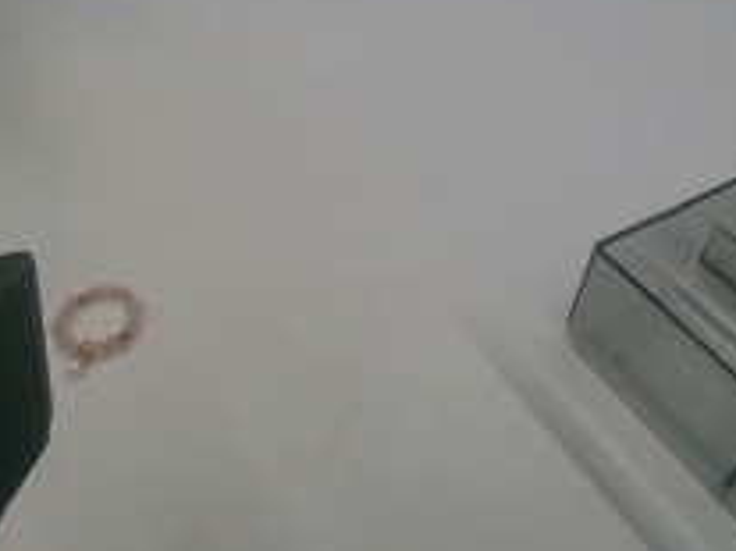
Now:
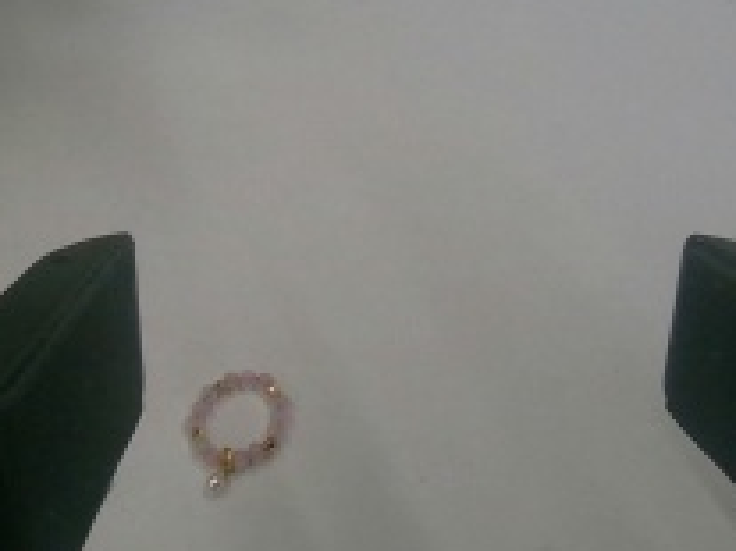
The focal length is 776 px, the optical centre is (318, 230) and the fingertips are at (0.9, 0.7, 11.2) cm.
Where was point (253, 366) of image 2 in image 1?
[112, 281]
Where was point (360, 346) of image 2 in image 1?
[207, 266]
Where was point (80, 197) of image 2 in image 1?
out of view
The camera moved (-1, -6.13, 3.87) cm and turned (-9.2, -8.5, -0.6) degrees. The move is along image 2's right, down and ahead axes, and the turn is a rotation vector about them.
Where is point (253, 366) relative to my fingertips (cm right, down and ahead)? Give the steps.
Match in image 1: (112, 281)
Lens distortion: small
Without the rotation = (112, 281) rotated by (9.2, 8.5, 0.6) degrees = (231, 155)
Parallax in y = 155 − 366 = -211 px
Pixels from centre = 155 − 230 = -75 px
Depth = (focal length × move down − pixels from centre × move ahead) ÷ parallax = (776 × (-6.13) − (-75) × 3.87) ÷ (-211) = (-4756.88 − (-290.25)) ÷ (-211) = -4466.63 ÷ (-211) = 21.2 cm
Right of the camera = (x − centre x) × depth ÷ focal length = (253 − 318) × 21.2 ÷ 776 = -1.8 cm
Down from the camera = (y − centre y) × depth ÷ focal length = (366 − 230) × 21.2 ÷ 776 = 3.7 cm
From the fingertips = (right, down, depth) − fingertips = (-1.8, 3.7, 21.2) − (0.9, 0.7, 11.2) = (-2.7, 3.0, 10.0) cm
Between the fingers? no
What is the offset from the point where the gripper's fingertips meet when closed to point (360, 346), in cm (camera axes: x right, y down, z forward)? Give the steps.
Match in image 1: (207, 266)
Lens distortion: small
Without the rotation = (207, 266) rotated by (9.2, 8.5, 0.6) degrees = (323, 140)
Parallax in y = 140 − 346 = -206 px
Pixels from centre = 140 − 230 = -90 px
Depth = (focal length × move down − pixels from centre × move ahead) ÷ parallax = (776 × (-6.13) − (-90) × 3.87) ÷ (-206) = (-4756.88 − (-348.3)) ÷ (-206) = -4408.58 ÷ (-206) = 21.4 cm
Right of the camera = (x − centre x) × depth ÷ focal length = (360 − 318) × 21.4 ÷ 776 = 1.2 cm
Down from the camera = (y − centre y) × depth ÷ focal length = (346 − 230) × 21.4 ÷ 776 = 3.2 cm
From the fingertips = (right, down, depth) − fingertips = (1.2, 3.2, 21.4) − (0.9, 0.7, 11.2) = (0.3, 2.5, 10.2) cm
Between the fingers? no
